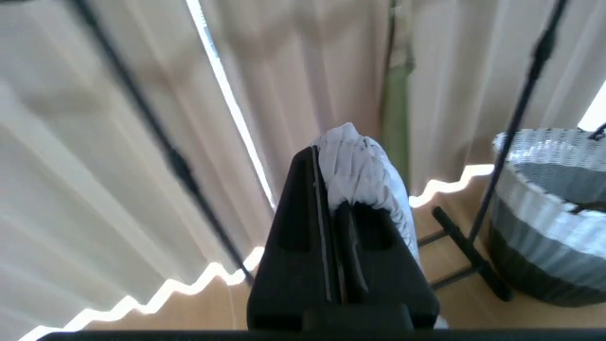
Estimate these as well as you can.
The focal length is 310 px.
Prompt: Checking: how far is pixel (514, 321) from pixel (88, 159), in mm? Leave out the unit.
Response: 1298

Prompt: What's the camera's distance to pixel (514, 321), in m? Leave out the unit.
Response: 0.962

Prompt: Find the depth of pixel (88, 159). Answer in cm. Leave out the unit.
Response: 70.4

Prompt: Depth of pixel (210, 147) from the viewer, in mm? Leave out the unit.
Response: 778

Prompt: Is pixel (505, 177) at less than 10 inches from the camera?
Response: no

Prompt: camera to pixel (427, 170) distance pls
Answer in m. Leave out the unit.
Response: 1.114

